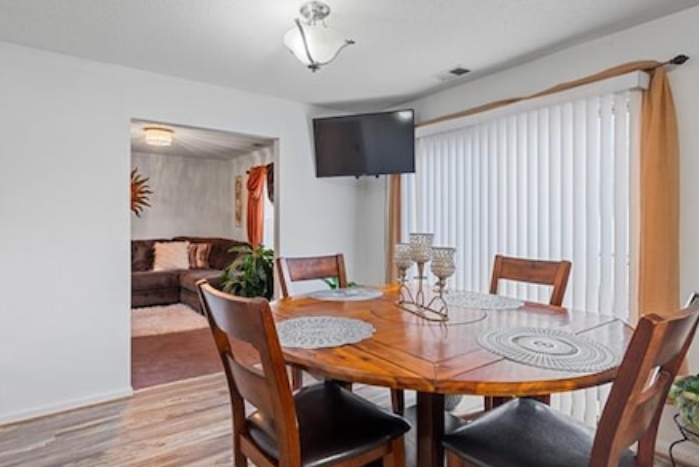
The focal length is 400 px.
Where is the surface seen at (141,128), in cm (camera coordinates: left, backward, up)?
(241, -463, 122)

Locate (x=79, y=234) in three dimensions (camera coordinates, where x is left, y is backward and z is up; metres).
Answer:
(1.77, -2.64, 0.00)

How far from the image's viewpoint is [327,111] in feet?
12.5

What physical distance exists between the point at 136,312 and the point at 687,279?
5.30 metres

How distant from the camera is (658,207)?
205 centimetres

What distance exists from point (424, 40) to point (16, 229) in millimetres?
2712

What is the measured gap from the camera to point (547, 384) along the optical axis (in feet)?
3.05

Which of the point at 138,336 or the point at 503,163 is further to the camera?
the point at 138,336

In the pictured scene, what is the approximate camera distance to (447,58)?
8.60 feet

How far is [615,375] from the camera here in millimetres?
1013

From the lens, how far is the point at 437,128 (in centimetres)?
318

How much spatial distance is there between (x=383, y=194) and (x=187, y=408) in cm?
240

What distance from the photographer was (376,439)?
1.21 m

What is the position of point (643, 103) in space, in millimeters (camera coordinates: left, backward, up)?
(-1564, -2110, 697)

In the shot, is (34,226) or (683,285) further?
(34,226)

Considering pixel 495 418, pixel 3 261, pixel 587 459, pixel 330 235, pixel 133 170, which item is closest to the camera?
pixel 587 459

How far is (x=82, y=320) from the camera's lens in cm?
267

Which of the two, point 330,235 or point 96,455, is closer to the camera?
point 96,455

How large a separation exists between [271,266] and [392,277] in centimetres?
168

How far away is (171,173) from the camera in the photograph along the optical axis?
253 inches

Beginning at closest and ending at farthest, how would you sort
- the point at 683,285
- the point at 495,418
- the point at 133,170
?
the point at 495,418, the point at 683,285, the point at 133,170

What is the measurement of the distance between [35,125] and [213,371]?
2.09 m

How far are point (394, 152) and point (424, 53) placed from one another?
0.92 meters
